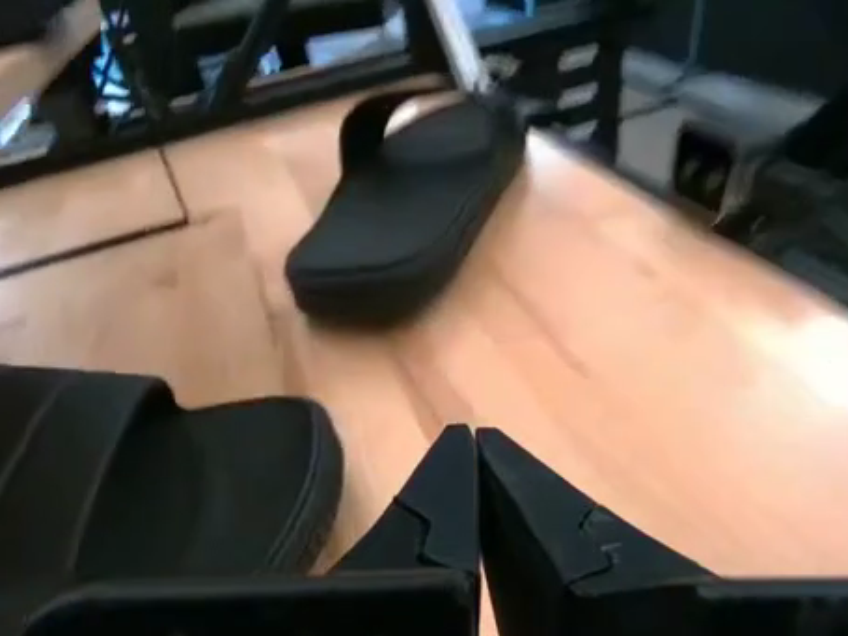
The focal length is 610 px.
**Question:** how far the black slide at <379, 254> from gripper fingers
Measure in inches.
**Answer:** 7.8 inches

